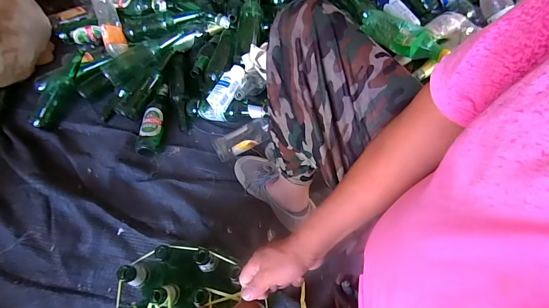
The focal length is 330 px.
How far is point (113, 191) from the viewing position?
880 millimetres

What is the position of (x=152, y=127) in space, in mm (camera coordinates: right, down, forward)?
(-347, -74, 928)

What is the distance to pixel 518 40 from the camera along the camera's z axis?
25.9 cm

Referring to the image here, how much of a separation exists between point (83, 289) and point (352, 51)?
2.652ft

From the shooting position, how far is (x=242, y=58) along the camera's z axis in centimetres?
90.2

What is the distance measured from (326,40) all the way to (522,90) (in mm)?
277

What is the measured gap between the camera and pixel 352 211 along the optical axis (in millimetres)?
413

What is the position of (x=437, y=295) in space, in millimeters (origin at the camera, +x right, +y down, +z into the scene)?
(121, 105, 243)

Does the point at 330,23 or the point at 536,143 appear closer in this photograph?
the point at 536,143

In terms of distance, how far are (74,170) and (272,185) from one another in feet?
1.84

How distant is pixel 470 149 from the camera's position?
0.824 feet

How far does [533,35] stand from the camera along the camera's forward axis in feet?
0.81

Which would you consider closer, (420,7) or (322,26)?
(322,26)

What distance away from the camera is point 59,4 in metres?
1.24

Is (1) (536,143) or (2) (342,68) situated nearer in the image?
(1) (536,143)

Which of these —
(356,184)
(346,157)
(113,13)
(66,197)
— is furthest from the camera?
(113,13)

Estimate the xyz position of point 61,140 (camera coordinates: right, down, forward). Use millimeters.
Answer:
(-623, -39, 956)

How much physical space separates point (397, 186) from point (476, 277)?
0.562ft

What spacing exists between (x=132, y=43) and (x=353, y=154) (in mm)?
865

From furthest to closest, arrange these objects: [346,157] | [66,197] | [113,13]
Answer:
[113,13], [66,197], [346,157]

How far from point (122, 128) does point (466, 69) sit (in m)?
0.93

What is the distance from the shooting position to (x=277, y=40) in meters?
0.50

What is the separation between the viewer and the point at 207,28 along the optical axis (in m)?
1.02
